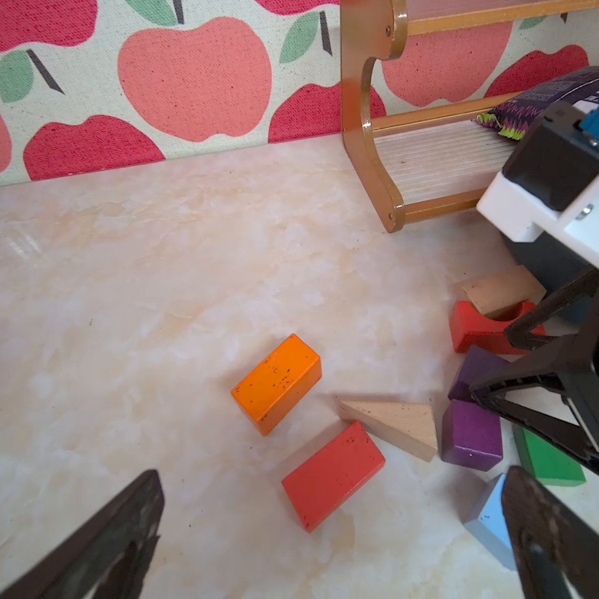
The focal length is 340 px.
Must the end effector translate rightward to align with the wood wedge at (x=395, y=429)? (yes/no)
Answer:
Yes
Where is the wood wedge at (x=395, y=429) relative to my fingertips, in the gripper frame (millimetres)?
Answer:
Right by 41 mm, down by 76 mm, forward by 87 mm
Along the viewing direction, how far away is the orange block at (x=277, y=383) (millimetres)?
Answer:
227 mm
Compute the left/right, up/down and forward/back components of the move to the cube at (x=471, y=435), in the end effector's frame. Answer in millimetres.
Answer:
Right by 86 mm, down by 74 mm, forward by 80 mm
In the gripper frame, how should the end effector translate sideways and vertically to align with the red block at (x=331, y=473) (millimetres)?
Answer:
Right by 2 mm, down by 97 mm
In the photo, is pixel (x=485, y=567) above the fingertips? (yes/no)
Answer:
No
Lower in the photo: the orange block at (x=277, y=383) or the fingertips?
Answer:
The fingertips
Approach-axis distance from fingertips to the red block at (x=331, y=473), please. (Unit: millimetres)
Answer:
73 mm
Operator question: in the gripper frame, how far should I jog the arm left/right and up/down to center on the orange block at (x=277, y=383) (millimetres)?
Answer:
Left by 34 mm, down by 66 mm
